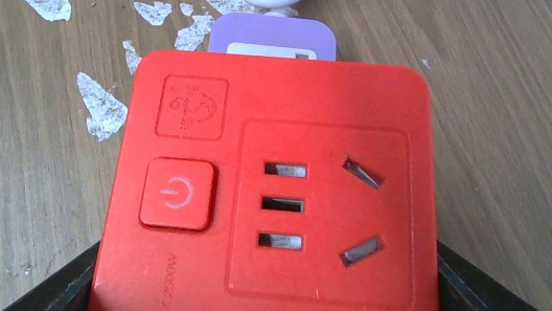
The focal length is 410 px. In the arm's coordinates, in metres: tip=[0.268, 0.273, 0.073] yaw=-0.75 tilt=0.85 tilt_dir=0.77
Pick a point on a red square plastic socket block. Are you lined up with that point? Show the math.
Red square plastic socket block: pixel (270, 239)
Spot straight below the gripper: (263, 256)
Offset right in the picture ≈ 0.000 m
Offset up in the picture ≈ 0.001 m
Picture right, in the arm's axes = (cos(yaw), sin(yaw)) = (cos(-0.75), sin(-0.75)) = (0.732, -0.682)
Picture up, in the arm's axes = (-sin(yaw), cos(yaw)) = (0.682, 0.732)
Move = offset right × picture right + offset up × picture up = 0.000 × (0.732, -0.682) + 0.001 × (0.682, 0.732) = (0.001, 0.001) m
New position = tip + move = (0.268, 0.273) + (0.001, 0.001) = (0.269, 0.274) m
Distance to move = √(0.001² + 0.001²) = 0.001 m
Lined up (within 0.02 m)? 0.001 < 0.02, so yes
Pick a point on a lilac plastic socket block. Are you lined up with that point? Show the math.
Lilac plastic socket block: pixel (239, 32)
Spot straight below the gripper: (263, 256)
Offset right in the picture ≈ -0.006 m
Offset up in the picture ≈ 0.084 m
Picture right, in the arm's axes = (cos(yaw), sin(yaw)) = (cos(-0.75), sin(-0.75)) = (0.732, -0.682)
Picture up, in the arm's axes = (-sin(yaw), cos(yaw)) = (0.682, 0.732)
Move = offset right × picture right + offset up × picture up = -0.006 × (0.732, -0.682) + 0.084 × (0.682, 0.732) = (0.053, 0.066) m
New position = tip + move = (0.268, 0.273) + (0.053, 0.066) = (0.321, 0.339) m
Distance to move = √(0.053² + 0.066²) = 0.085 m
Lined up (within 0.02 m)? 0.085 ≥ 0.02, so no
